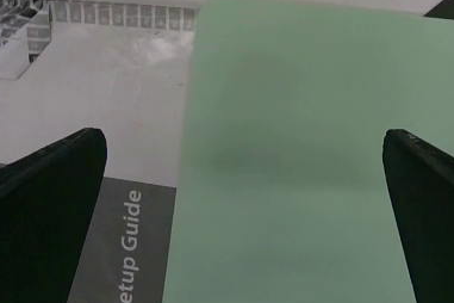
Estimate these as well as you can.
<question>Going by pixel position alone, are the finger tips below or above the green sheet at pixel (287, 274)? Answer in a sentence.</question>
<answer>The finger tips appear above the green sheet at pixel (287, 274) in the camera image.</answer>
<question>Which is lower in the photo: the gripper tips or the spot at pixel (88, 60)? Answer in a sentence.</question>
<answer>In the photo, the gripper tips appear lower than the spot at pixel (88, 60).</answer>
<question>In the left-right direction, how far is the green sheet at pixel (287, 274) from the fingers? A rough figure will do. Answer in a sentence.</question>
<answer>The left-right offset of the green sheet at pixel (287, 274) with respect to the end effector is 2 centimetres right.</answer>
